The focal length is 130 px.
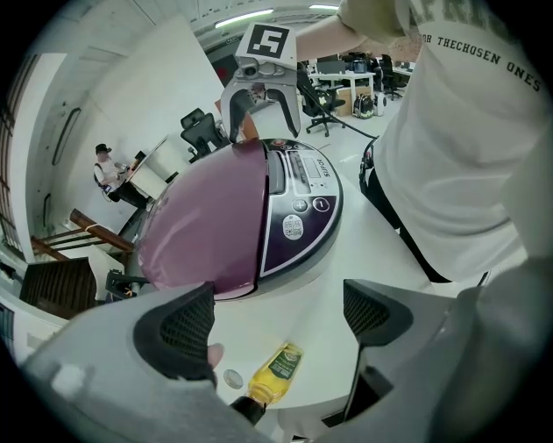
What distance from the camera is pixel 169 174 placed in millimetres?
2197

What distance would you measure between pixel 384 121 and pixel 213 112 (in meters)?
2.971

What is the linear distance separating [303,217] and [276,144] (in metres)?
0.136

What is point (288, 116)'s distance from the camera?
18.4 cm

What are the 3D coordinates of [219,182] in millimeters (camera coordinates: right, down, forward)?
(-54, -38, 117)

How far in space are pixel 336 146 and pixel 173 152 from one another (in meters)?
2.650

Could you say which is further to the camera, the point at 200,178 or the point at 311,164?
the point at 311,164

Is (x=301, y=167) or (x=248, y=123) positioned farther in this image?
(x=248, y=123)

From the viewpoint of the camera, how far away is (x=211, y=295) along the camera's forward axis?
0.234ft

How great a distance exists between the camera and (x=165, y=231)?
109 mm

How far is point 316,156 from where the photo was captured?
15.9 cm

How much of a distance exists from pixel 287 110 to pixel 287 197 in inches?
6.70

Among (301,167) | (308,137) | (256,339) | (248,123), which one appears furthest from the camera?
(248,123)

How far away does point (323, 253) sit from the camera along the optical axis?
0.388ft

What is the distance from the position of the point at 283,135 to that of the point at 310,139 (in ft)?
1.881

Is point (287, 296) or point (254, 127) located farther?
point (254, 127)

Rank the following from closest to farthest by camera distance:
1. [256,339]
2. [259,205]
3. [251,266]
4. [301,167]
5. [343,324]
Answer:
[251,266], [259,205], [301,167], [343,324], [256,339]

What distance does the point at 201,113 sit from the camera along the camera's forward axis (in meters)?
1.286

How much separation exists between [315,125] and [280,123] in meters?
0.971

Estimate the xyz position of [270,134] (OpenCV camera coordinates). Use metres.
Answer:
(-0.120, -1.688, 2.279)

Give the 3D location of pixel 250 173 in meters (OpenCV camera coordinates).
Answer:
(-0.029, -0.054, 0.140)

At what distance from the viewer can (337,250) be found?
0.916 ft

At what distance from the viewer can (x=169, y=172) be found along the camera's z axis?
217.0 centimetres
